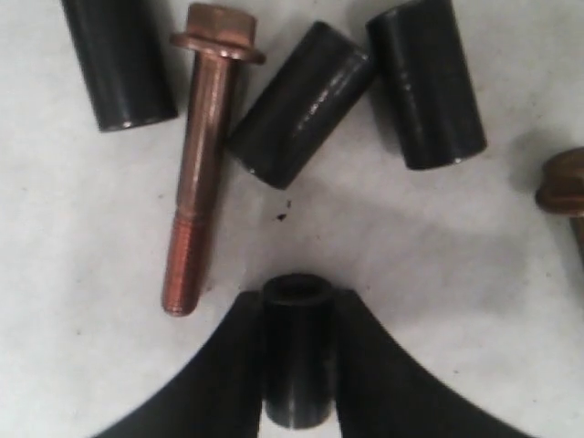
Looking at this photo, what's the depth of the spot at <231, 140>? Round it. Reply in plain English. The range from the camera to the spot at <231, 140> is 10 cm.
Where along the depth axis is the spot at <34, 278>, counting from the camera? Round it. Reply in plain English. The photo places the spot at <34, 278> at a depth of 13 cm.
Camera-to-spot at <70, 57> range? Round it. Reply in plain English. The spot at <70, 57> lies at roughly 11 cm from the camera.
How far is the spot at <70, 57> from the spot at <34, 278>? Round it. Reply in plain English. The distance from the spot at <70, 57> to the spot at <34, 278> is 6 cm.
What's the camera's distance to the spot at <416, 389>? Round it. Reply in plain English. The depth of the spot at <416, 389> is 7 cm.
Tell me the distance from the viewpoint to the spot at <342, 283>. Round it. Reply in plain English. The distance between the lens and the spot at <342, 283> is 12 cm.
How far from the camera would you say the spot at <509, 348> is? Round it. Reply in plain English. Judging by eye, the spot at <509, 348> is 13 cm from the camera.
